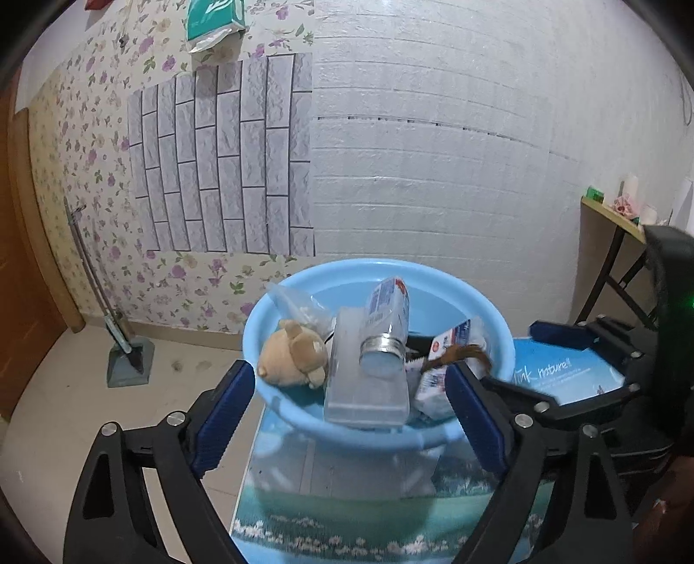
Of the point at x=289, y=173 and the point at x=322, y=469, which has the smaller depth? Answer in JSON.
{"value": "point at x=322, y=469"}

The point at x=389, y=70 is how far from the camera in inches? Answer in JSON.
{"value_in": 18.9}

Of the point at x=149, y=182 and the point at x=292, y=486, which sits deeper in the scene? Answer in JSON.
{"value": "point at x=149, y=182"}

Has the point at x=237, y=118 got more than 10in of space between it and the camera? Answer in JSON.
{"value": true}

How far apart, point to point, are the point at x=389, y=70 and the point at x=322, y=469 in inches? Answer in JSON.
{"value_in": 30.0}

